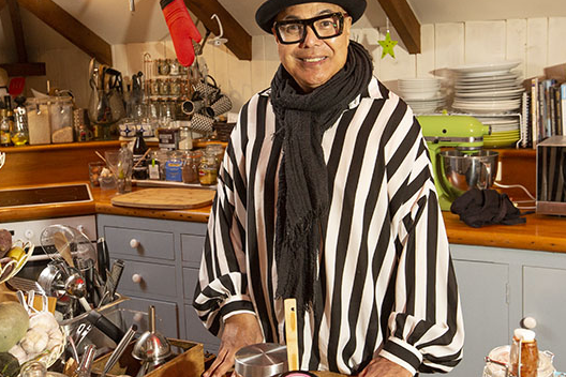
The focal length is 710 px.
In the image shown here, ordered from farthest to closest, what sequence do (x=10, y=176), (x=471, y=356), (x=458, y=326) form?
1. (x=10, y=176)
2. (x=471, y=356)
3. (x=458, y=326)

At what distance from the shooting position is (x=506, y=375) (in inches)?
38.5

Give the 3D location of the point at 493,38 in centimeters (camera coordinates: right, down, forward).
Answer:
(99, -71, 330)

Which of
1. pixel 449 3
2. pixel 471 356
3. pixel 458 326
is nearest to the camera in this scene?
pixel 458 326

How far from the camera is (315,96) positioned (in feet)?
5.39

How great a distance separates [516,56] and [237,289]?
2.13 m

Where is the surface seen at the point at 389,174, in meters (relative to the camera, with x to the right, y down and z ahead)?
(0.25, -0.03, 1.63)

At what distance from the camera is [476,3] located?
3.22 meters

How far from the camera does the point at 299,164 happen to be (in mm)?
1650

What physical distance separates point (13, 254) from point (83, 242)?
0.69 metres

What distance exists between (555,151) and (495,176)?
463mm

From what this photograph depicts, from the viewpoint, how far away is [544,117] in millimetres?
3077

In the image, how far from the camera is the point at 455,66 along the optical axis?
3.29 meters

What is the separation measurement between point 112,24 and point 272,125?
9.37 feet

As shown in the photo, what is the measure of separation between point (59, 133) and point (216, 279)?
2.76 meters

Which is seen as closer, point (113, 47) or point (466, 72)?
point (466, 72)

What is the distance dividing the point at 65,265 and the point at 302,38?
747 millimetres

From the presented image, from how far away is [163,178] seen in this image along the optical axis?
12.6ft

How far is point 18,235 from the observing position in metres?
3.34

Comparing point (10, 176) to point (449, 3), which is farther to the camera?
point (10, 176)

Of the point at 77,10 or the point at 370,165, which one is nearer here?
the point at 370,165

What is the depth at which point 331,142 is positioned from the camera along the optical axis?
1685 mm

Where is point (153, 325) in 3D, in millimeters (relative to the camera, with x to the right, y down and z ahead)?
(-249, 263, 1373)
